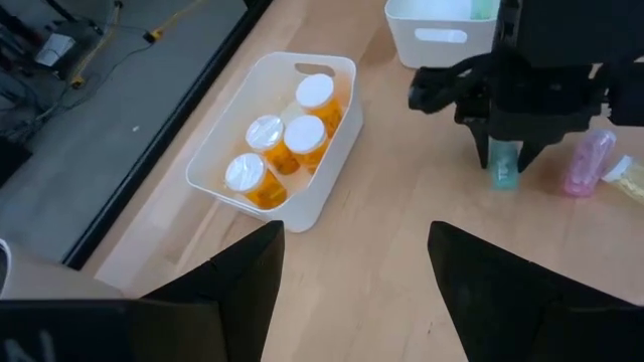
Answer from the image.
Advance the TCP 0.39 m along its approach direction: would it remain short of the pink bottle located at column 596, row 146? True or false? -> False.
Which side would I find the pink bottle located at column 596, row 146 on relative to my fingers, left or right? -> That's right.
